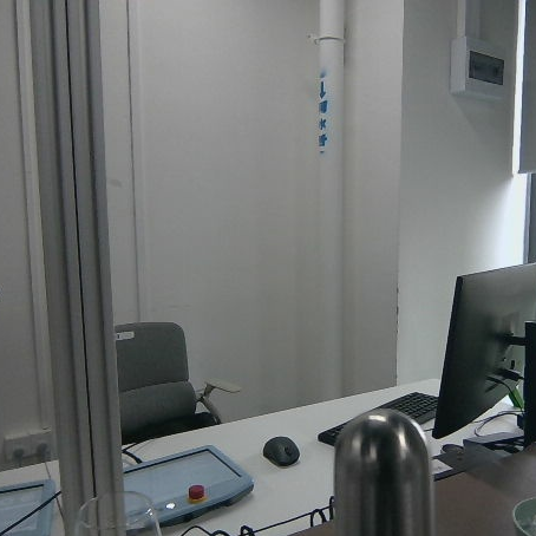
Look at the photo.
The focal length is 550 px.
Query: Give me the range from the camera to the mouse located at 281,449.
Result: 125.9 centimetres.
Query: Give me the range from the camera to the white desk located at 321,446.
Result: 134.3 centimetres.
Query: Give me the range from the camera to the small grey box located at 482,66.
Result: 271.5 centimetres.
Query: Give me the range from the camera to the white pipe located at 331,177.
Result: 277.5 centimetres.
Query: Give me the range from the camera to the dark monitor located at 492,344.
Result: 116.9 centimetres.
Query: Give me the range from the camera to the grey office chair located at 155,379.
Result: 221.5 centimetres.
